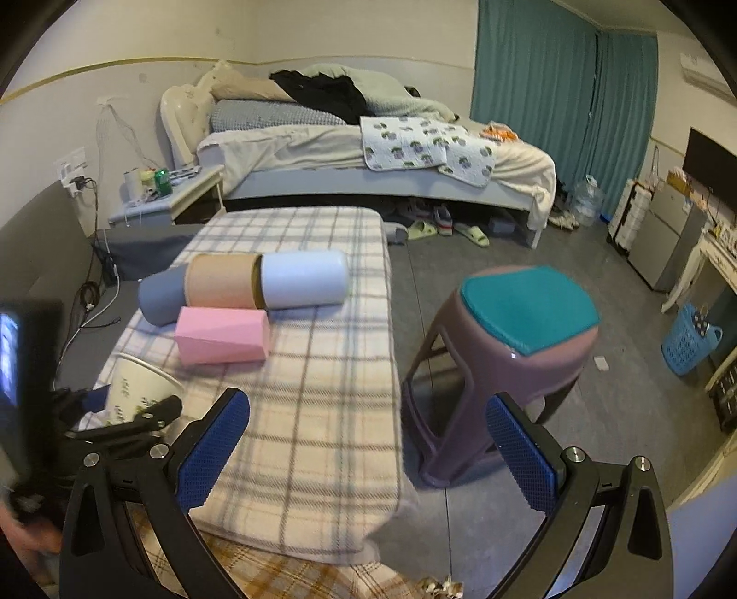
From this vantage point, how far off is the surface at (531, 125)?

That's 2.205m.

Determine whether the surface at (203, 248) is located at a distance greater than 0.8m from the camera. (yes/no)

No

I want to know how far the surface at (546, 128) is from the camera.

Approximately 2.191m.

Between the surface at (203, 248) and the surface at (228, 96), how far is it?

That's roughly 1.463m.

